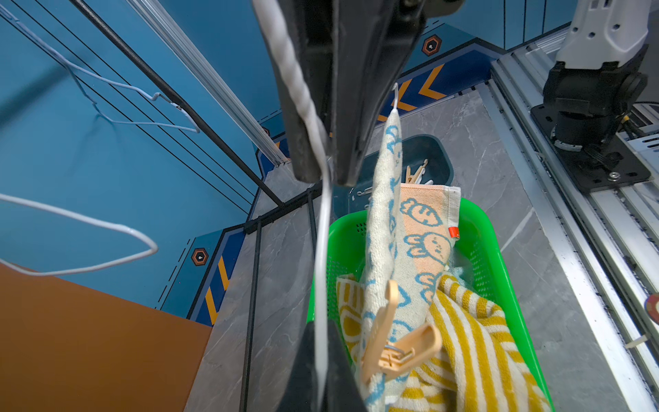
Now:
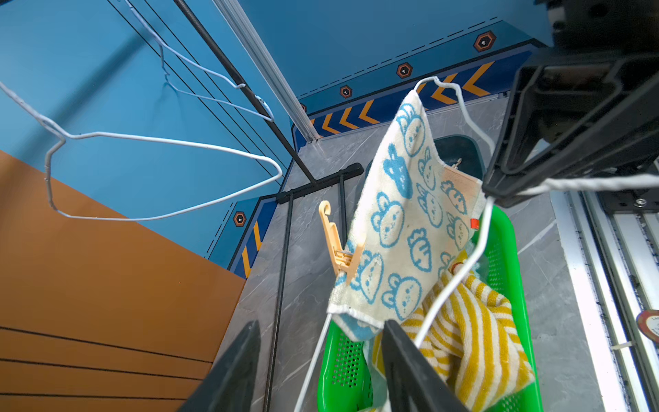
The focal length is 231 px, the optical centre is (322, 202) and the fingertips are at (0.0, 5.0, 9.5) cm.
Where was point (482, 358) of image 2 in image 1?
[480, 390]
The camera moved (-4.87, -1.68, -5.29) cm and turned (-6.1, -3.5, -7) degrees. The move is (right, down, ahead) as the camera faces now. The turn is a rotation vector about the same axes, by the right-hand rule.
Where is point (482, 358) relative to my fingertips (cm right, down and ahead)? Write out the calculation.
Match in image 1: (480, 390)
Lens distortion: small, but non-square pixels can throw off triangulation
Depth ≈ 25.8 cm
Right of the camera ≈ 17.8 cm
Down from the camera ≈ 16.3 cm
From the fingertips = (right, down, depth) − fingertips = (17.8, 16.3, 25.8) − (0.0, 5.0, 9.5) = (17.8, 11.3, 16.3) cm
Between the fingers? no
